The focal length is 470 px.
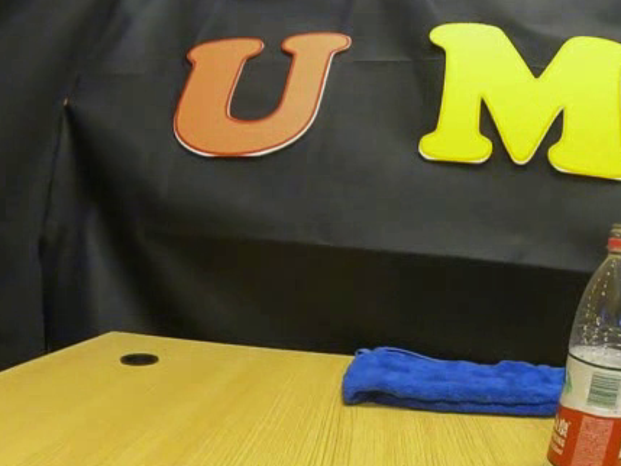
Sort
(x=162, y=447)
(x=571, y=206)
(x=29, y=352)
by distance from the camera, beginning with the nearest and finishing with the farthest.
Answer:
1. (x=162, y=447)
2. (x=571, y=206)
3. (x=29, y=352)

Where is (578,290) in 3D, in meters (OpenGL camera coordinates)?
(0.387, -0.082, -0.587)

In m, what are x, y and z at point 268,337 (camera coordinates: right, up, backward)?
(-0.070, -0.185, -0.717)

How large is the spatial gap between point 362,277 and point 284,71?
0.45m

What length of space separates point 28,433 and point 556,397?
54.6cm

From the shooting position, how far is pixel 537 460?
1.028 feet

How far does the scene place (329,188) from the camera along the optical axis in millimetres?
718

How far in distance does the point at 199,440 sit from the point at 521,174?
589mm

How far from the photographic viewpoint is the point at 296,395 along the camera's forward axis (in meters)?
0.48

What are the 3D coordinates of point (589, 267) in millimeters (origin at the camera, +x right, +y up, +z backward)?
(402, -41, -584)

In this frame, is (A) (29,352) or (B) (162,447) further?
(A) (29,352)

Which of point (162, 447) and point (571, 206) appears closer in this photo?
point (162, 447)

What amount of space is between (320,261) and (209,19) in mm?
655

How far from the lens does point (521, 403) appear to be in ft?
1.43

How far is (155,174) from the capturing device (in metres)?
0.81

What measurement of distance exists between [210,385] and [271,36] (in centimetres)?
71.6

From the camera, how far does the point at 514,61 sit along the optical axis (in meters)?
0.68

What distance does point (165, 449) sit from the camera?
0.33 m

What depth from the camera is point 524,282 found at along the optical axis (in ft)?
2.00

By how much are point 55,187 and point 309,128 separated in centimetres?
51.9

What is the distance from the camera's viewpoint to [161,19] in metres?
0.89

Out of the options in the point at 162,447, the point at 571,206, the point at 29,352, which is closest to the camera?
the point at 162,447

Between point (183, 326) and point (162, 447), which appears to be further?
point (183, 326)
